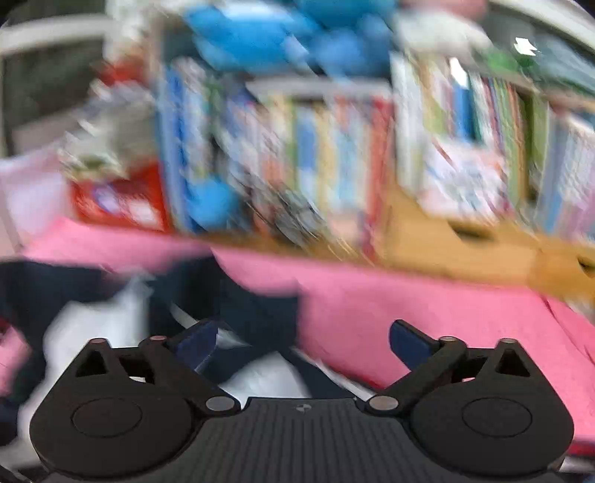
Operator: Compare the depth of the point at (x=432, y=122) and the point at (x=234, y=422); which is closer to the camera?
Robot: It's the point at (x=234, y=422).
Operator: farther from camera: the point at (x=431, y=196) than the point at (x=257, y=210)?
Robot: No
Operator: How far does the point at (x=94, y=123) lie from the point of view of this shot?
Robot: Depth: 34.1 centimeters.
